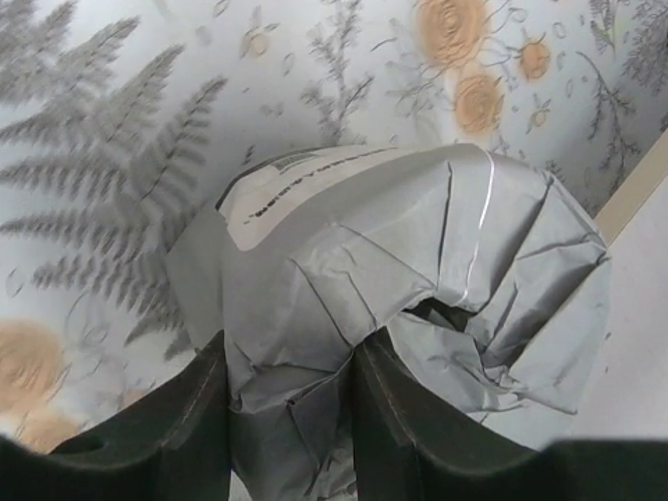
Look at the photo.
Tell me how far into the scene the point at (645, 379) sits, measured from the camera. -> Approx. 11.7in.
In this picture, how far from the camera is the point at (653, 259)? -> Approx. 10.5in.
Can you see whether the point at (471, 281) or the point at (86, 287) is farther from the camera? -> The point at (86, 287).
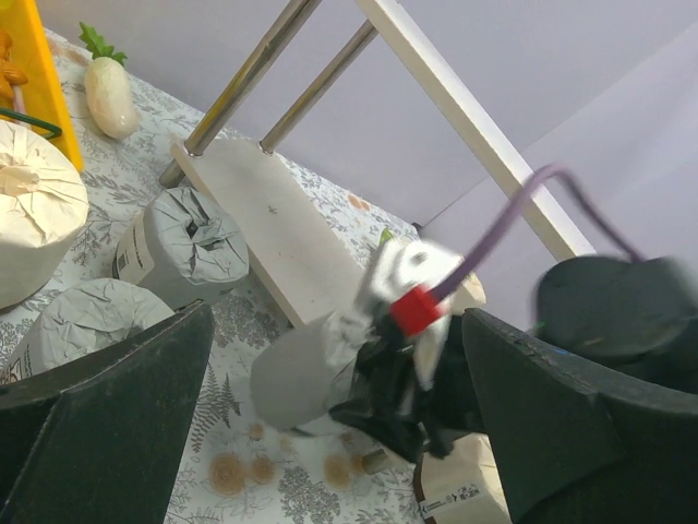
Tell me how far into the scene the point at (107, 181) sits, measured from the camera. -> Approx. 20.0in.
In this picture, how far from the camera is the point at (444, 174)? -> Approx. 41.4in.
Can you see whether the point at (388, 225) or the point at (696, 404) is farther from the camera? -> The point at (388, 225).
